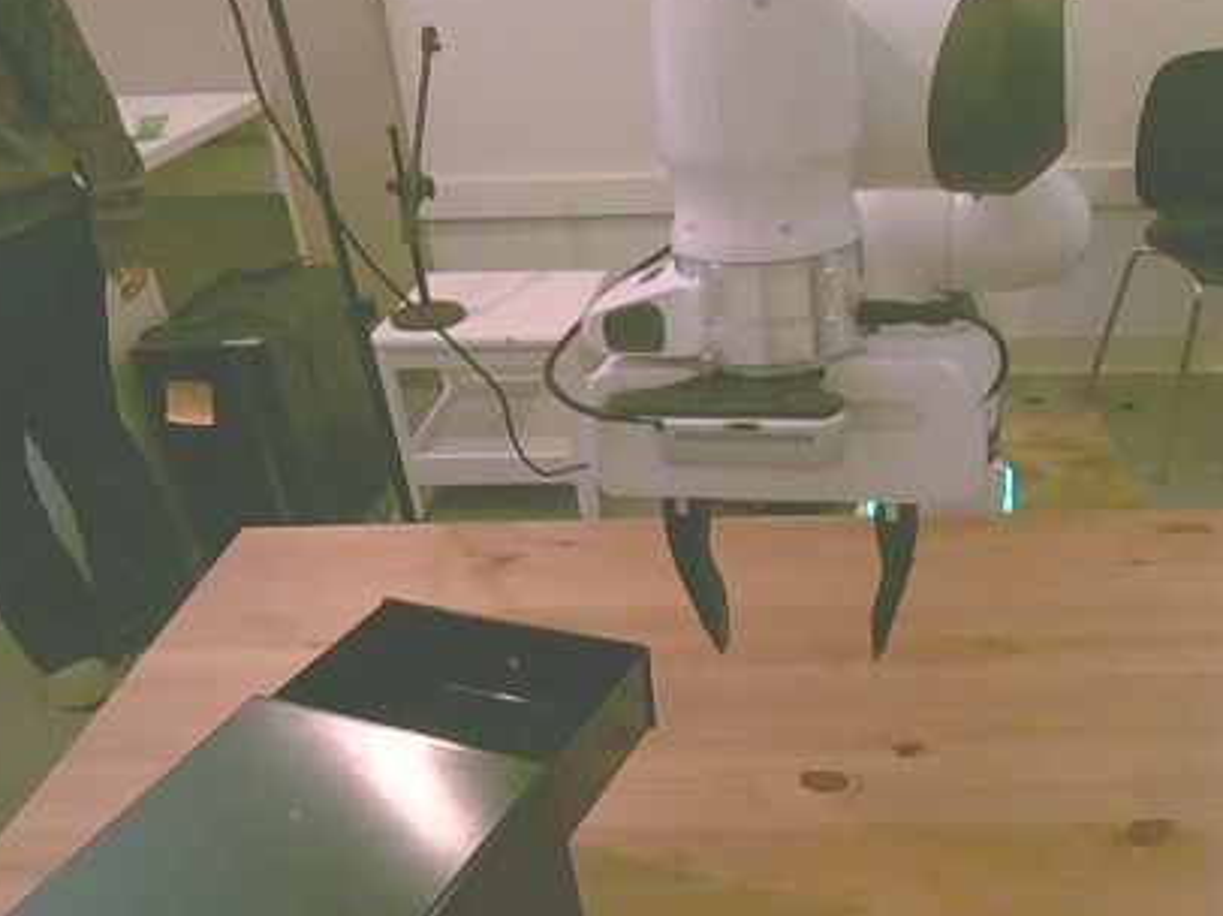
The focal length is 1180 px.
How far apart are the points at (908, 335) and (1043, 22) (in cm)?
14.2
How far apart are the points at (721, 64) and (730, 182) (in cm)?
4.4
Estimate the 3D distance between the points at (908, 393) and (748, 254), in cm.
9.7
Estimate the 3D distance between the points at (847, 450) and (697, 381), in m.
0.078
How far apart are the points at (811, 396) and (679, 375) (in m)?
0.062
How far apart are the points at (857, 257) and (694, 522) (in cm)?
16.0
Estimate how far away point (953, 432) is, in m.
0.543
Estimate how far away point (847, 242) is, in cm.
51.0
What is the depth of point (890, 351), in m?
0.535
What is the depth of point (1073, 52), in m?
0.519
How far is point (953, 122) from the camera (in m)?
0.522
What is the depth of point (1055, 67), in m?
0.512
